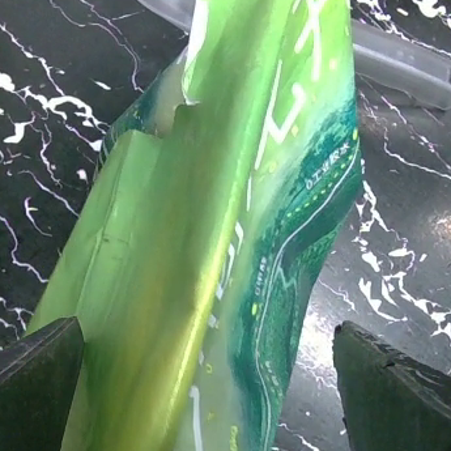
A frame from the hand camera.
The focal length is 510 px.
Camera distance of the green pouch at (x=225, y=191)?
[a] 13 cm
[b] 27 cm
a
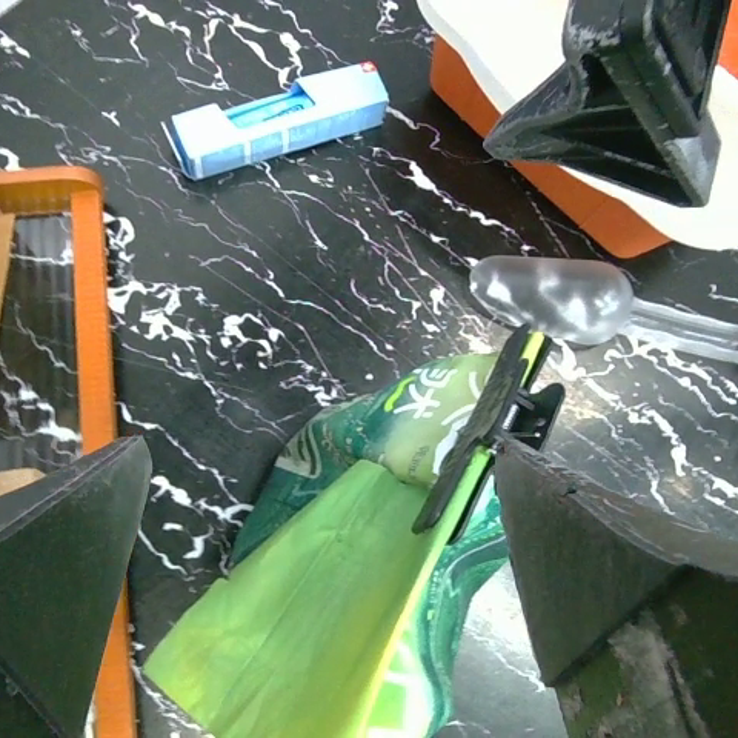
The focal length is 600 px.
Camera distance of the blue box at (x=334, y=103)?
[a] 30 cm
[b] 45 cm
[c] 20 cm
[d] 13 cm
b
